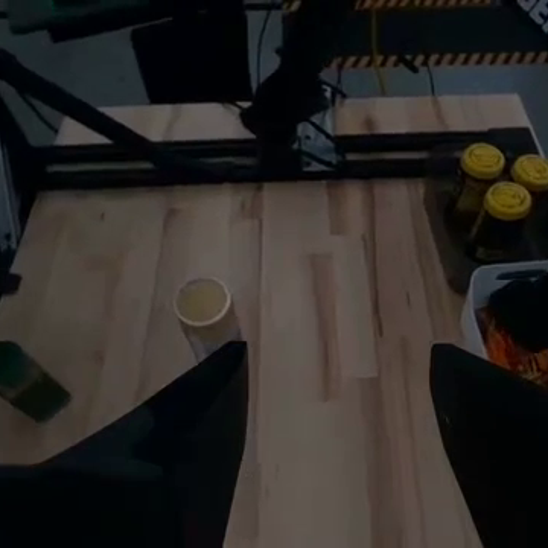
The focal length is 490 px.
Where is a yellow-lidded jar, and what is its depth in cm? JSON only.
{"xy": [500, 226], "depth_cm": 58.1}
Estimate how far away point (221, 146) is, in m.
0.764
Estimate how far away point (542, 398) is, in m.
0.077
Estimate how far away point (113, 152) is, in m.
0.748
